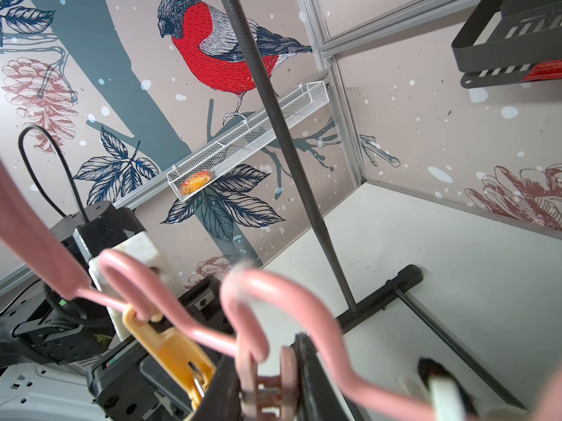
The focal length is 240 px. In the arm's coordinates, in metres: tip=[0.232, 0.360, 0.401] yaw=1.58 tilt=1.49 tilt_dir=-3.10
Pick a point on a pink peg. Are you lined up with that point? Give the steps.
Pink peg: pixel (288, 382)
Where the gripper would land, going straight down: (268, 343)
Offset right in the picture: about 0.010 m
Offset up in the picture: about -0.017 m
Picture right, in the arm's axes = (cos(yaw), sin(yaw)) = (cos(1.58), sin(1.58)) = (-0.009, 1.000)
Picture up, in the arm's axes = (-sin(yaw), cos(yaw)) = (-1.000, -0.009)
Move = offset right * picture right + offset up * picture up = 0.010 * (-0.009, 1.000) + (-0.017) * (-1.000, -0.009) = (0.017, 0.010) m
Goal = tip + move = (0.232, 0.360) + (0.017, 0.010) = (0.249, 0.370) m
Distance to move = sqrt(0.017^2 + 0.010^2) = 0.01972 m
Lined up (within 0.02 m)? 0.01972 < 0.02, so yes
